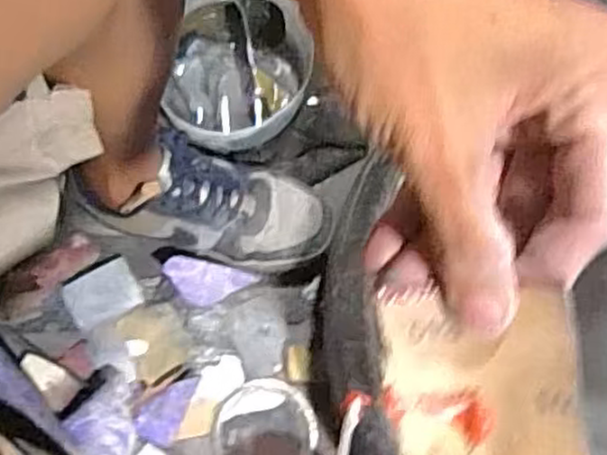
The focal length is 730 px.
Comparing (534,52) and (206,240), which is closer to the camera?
(534,52)

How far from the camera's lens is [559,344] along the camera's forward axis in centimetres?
22.5

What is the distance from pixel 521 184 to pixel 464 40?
6.5 centimetres

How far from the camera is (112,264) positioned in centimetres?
69.8

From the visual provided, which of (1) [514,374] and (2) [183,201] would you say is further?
(2) [183,201]

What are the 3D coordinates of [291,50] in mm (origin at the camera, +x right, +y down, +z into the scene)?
(-12, -184, 745)

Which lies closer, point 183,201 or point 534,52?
point 534,52

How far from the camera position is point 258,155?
0.745 m

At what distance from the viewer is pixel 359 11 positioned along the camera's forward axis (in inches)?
7.48

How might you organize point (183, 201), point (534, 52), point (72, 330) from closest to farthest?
point (534, 52) < point (183, 201) < point (72, 330)

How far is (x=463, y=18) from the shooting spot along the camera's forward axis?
7.55 inches

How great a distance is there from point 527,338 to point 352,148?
1.793 feet

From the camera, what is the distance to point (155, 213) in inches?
25.17

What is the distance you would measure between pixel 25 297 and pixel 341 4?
544mm

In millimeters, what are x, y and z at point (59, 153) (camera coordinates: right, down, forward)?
(-162, -49, 466)

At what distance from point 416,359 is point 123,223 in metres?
0.465

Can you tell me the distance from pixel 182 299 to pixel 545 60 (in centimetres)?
55.3

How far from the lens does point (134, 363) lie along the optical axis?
687 millimetres

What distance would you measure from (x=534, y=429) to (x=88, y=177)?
1.600ft

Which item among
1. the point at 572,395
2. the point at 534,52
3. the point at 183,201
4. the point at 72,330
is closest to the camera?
the point at 534,52

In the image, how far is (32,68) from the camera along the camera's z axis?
355 mm

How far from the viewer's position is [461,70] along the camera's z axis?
19.4cm

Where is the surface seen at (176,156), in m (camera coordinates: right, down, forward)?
(-0.113, -0.063, 0.637)
